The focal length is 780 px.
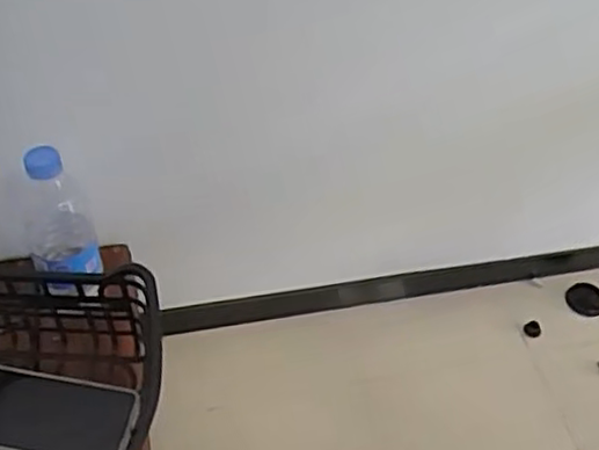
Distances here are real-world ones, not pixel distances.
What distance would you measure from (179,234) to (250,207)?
0.093 m

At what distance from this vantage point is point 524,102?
0.836 metres

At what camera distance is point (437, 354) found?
3.246 feet

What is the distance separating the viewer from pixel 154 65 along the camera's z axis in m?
0.654

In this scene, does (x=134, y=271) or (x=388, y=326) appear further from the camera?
(x=388, y=326)

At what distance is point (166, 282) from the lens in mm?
959

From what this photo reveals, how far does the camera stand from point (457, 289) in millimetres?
1108

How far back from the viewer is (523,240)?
1050 mm

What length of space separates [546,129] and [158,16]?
481 millimetres

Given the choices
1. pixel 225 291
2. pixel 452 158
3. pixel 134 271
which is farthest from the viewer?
pixel 225 291

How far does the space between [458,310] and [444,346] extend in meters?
0.088

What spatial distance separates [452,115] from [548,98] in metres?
0.112

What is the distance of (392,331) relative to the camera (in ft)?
3.290

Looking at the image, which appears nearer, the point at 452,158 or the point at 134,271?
the point at 134,271

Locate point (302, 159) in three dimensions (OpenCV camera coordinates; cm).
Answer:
(0.4, -7.0, 83.2)

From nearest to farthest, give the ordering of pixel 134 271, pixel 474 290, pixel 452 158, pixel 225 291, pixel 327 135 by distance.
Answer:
pixel 134 271 → pixel 327 135 → pixel 452 158 → pixel 225 291 → pixel 474 290

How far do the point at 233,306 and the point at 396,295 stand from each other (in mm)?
231

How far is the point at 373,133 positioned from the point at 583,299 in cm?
47.0

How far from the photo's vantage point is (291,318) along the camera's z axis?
1.063m

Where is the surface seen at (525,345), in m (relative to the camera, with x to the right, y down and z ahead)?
(0.305, 0.162, 1.043)

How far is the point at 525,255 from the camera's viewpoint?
1085 mm

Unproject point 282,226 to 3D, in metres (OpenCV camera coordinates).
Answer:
(-0.021, 0.002, 0.927)

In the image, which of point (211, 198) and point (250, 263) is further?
point (250, 263)
